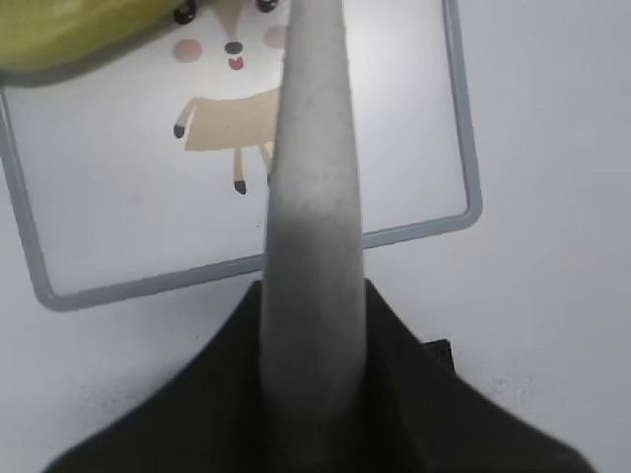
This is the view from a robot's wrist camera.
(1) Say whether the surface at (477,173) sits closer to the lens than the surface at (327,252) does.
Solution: no
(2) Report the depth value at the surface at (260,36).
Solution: 0.226 m
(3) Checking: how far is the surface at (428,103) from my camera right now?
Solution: 0.234 m
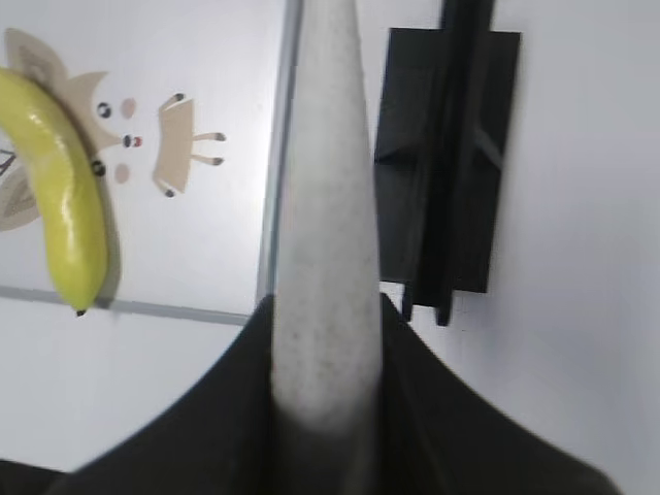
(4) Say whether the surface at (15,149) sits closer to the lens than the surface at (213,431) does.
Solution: no
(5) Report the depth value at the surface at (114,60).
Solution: 0.336 m
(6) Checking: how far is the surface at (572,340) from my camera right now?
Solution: 0.303 m
